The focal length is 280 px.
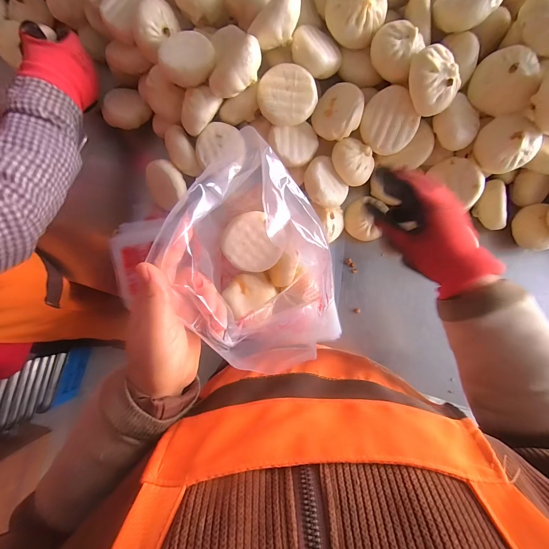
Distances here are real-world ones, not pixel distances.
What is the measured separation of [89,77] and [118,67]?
0.201 ft

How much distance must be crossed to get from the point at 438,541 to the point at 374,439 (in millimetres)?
50

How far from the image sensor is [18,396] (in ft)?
3.062

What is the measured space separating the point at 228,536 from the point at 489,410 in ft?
0.846

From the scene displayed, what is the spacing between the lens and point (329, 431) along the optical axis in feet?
0.583

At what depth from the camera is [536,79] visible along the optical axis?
1.102ft

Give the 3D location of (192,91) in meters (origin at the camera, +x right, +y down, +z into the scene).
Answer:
(-0.113, -0.252, 0.384)

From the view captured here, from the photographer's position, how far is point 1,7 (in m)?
0.503

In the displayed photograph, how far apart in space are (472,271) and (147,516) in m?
0.306

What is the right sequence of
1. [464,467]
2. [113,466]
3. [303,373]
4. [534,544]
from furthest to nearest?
[303,373], [113,466], [464,467], [534,544]

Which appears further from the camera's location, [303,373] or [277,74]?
[277,74]

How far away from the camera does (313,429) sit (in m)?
0.179

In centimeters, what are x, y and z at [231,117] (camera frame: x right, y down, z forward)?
(-6.3, -23.2, 41.1)

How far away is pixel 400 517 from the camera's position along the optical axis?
0.140m

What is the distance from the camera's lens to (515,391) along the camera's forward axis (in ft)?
0.804

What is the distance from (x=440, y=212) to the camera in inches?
10.94

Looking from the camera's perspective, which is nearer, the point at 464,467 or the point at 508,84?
the point at 464,467

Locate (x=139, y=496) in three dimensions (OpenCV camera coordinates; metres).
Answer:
(-0.075, 0.124, 0.155)

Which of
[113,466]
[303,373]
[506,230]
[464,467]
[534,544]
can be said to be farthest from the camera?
[506,230]

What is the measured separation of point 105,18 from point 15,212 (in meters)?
0.326

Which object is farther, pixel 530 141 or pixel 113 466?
pixel 530 141

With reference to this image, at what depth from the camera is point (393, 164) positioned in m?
0.439

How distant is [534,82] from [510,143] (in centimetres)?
6.7
